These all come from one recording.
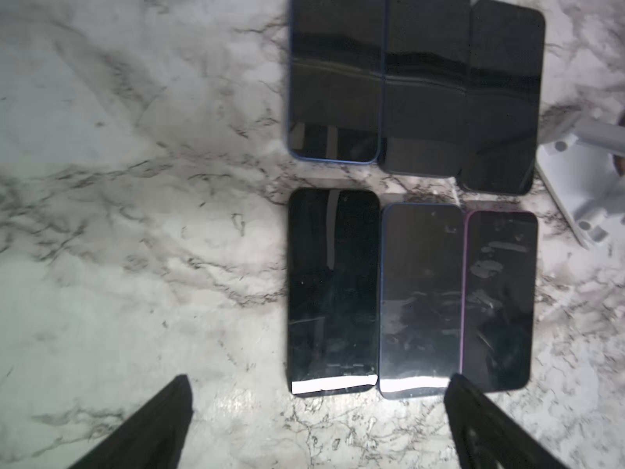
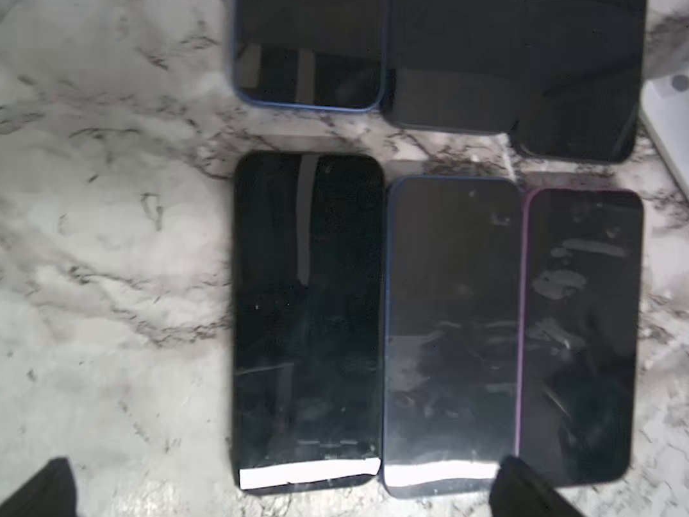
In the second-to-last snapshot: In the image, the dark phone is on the right.
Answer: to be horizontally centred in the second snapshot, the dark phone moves left.
